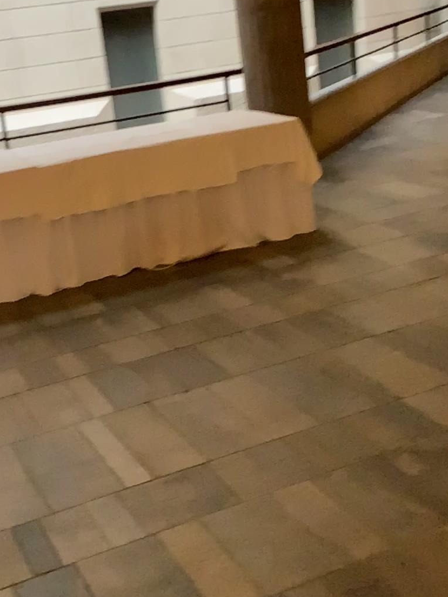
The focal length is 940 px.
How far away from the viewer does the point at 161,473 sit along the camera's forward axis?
322cm

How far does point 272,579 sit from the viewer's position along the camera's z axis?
261 cm

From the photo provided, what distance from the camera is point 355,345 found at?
4100mm

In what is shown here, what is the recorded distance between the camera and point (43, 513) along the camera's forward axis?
3.05m

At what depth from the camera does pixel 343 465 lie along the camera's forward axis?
314 centimetres

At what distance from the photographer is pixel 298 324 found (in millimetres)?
4432

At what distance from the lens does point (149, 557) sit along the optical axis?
9.06 ft

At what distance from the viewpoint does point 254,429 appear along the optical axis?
3457 mm

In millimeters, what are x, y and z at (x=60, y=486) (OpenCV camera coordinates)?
(-547, 628, 3199)

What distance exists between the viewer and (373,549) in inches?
106
